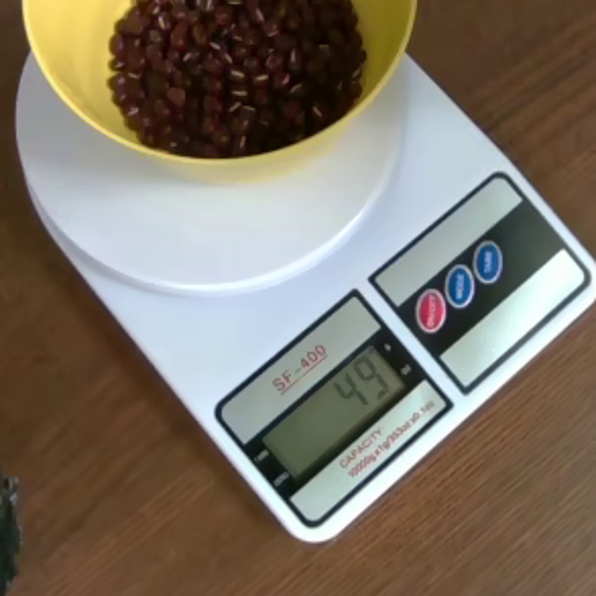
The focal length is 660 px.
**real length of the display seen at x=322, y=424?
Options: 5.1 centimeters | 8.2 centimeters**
5.1 centimeters

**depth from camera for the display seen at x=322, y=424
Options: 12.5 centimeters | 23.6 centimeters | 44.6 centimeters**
23.6 centimeters

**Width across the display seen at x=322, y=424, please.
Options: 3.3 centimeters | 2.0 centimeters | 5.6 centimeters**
2.0 centimeters

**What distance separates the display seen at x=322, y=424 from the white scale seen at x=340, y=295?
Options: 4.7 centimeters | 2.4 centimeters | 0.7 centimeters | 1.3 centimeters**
4.7 centimeters

